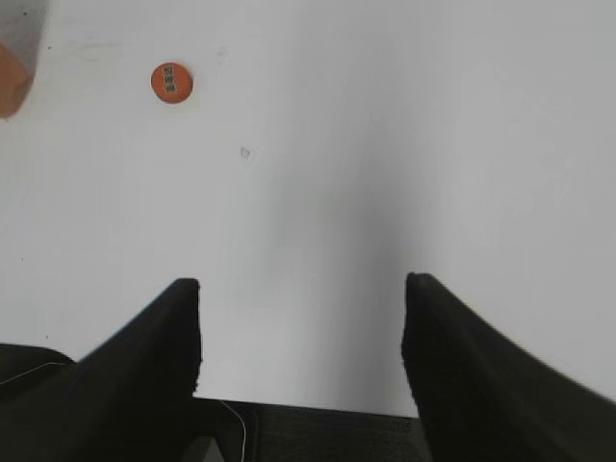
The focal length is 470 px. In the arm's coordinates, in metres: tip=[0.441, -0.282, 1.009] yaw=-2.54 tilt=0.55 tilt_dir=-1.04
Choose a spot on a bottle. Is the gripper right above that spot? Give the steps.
Bottle: pixel (12, 82)
Going straight down, the gripper lands at: (286, 285)
Offset right in the image: about -0.191 m
Offset up in the image: about 0.144 m
Image right, in the arm's axes = (cos(yaw), sin(yaw)) = (cos(-2.54), sin(-2.54)) = (-0.824, -0.566)
Image up, in the arm's axes = (-sin(yaw), cos(yaw)) = (0.566, -0.824)
Move = offset right * image right + offset up * image up = -0.191 * (-0.824, -0.566) + 0.144 * (0.566, -0.824) = (0.239, -0.011) m
Target = tip + move = (0.441, -0.282) + (0.239, -0.011) = (0.680, -0.293) m
Length of the move = sqrt(0.239^2 + (-0.011)^2) = 0.239 m
Lined up (within 0.02 m)? 0.239 >= 0.02, so no
